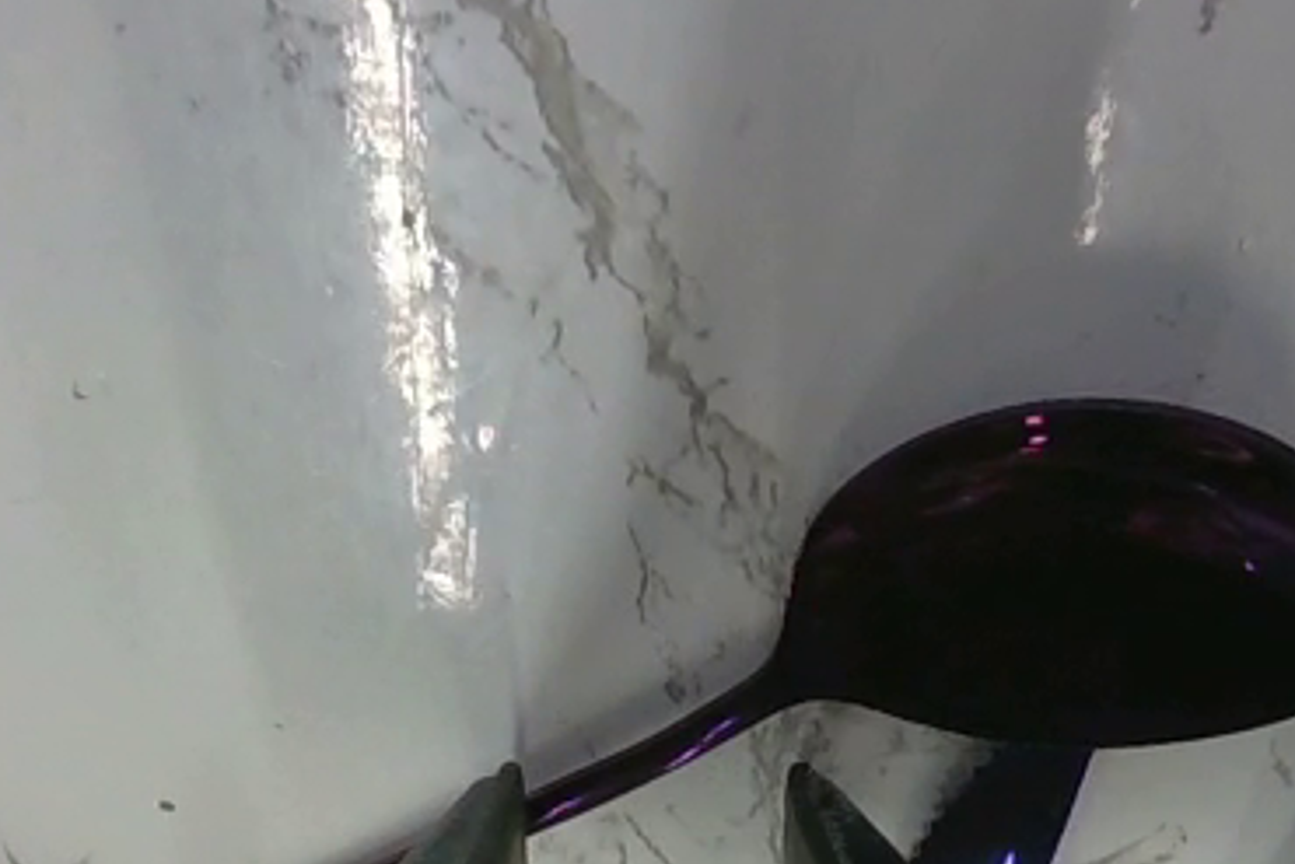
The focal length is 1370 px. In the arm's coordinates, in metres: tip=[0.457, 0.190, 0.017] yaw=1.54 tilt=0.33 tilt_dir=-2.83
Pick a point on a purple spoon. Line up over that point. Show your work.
Purple spoon: pixel (1079, 575)
Where the gripper would land: (659, 780)
Offset right in the picture ≈ 0.040 m
Offset up in the picture ≈ 0.033 m
Picture right, in the arm's axes = (cos(yaw), sin(yaw)) = (cos(1.54), sin(1.54)) = (0.031, 1.000)
Picture up, in the arm's axes = (-sin(yaw), cos(yaw)) = (-1.000, 0.031)
Move = offset right × picture right + offset up × picture up = 0.040 × (0.031, 1.000) + 0.033 × (-1.000, 0.031) = (-0.032, 0.041) m
New position = tip + move = (0.457, 0.190) + (-0.032, 0.041) = (0.425, 0.231) m
Distance to move = √((-0.032)² + 0.041²) = 0.052 m
Already lined up (within 0.02 m)? 0.052 ≥ 0.02, so no
